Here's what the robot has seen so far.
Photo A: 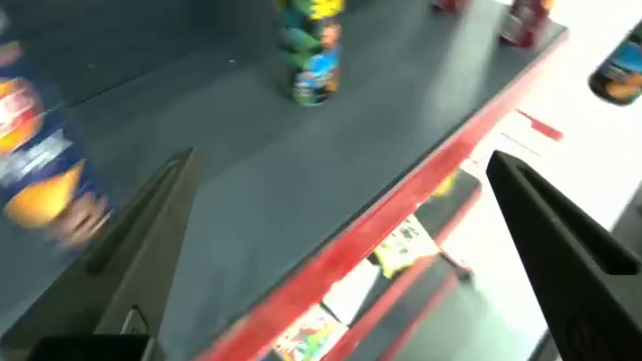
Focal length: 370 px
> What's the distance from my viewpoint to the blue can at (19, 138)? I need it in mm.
234 mm.
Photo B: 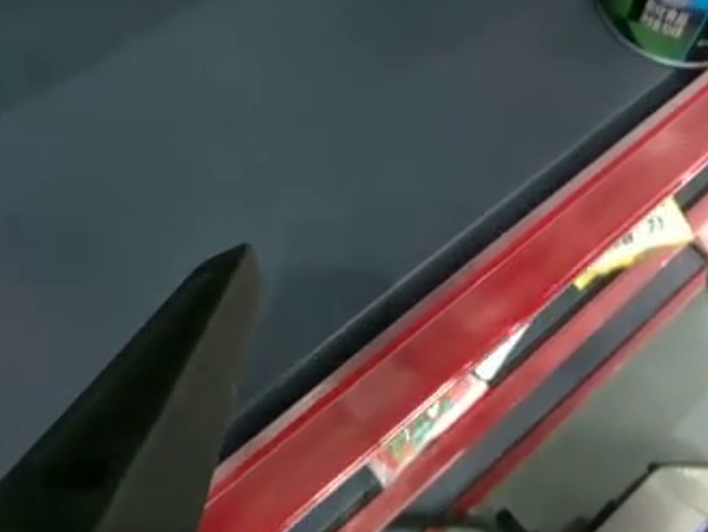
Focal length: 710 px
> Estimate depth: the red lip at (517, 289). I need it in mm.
240 mm.
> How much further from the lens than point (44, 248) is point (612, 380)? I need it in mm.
874 mm.
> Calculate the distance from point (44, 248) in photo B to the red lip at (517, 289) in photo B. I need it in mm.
152 mm.
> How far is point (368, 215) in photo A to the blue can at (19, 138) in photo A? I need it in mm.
276 mm.
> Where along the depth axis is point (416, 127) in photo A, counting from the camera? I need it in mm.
435 mm.
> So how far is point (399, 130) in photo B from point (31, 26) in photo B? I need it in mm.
136 mm.
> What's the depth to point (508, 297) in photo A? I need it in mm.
1281 mm.
